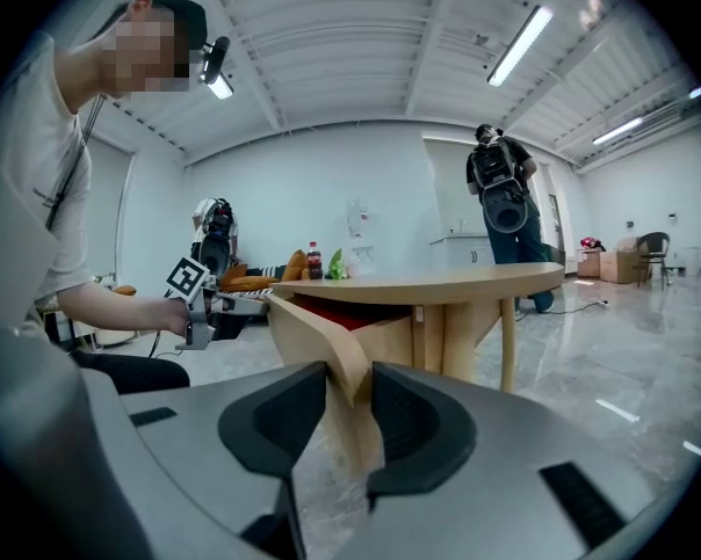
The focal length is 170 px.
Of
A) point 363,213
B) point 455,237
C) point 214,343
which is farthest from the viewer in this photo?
point 363,213

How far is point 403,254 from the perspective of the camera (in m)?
2.176

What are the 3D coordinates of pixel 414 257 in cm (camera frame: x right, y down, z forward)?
(83.2, -28.5, 217.4)

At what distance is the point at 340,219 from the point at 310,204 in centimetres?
46.6

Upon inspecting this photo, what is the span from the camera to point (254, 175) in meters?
2.206

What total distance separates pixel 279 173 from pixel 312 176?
20.52 inches

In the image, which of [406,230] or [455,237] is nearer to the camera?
[455,237]

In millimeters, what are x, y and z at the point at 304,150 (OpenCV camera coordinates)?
(-677, -1909, 2182)

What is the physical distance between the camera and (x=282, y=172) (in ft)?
7.217

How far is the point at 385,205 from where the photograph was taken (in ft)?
7.113

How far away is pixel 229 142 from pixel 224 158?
0.292 m

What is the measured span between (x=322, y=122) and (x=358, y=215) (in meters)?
1.660

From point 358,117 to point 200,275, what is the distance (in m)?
2.992

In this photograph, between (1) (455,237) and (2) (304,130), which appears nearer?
(1) (455,237)

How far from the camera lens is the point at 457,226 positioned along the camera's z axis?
7.220 ft

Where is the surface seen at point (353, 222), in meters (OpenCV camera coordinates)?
(0.032, -0.661, 1.932)

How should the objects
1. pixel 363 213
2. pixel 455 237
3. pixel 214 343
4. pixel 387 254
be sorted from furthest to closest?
pixel 387 254 > pixel 363 213 > pixel 455 237 > pixel 214 343

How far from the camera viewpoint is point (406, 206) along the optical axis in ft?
7.089

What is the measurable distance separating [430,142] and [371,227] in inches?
75.67

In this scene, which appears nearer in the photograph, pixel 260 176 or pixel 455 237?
pixel 455 237

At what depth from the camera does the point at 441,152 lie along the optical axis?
2.219 metres

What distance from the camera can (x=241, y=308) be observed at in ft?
0.960

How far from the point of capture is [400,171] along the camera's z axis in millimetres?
2156
